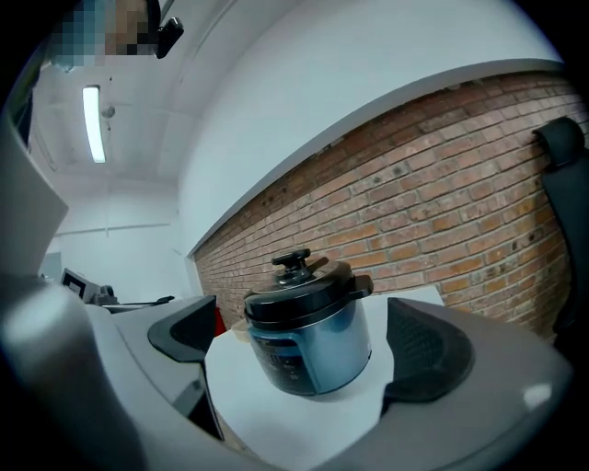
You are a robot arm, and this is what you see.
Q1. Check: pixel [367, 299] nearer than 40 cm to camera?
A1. no

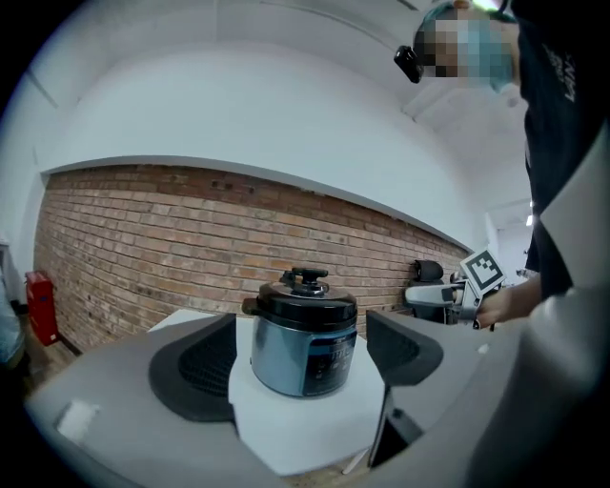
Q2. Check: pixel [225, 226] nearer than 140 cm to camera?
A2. yes

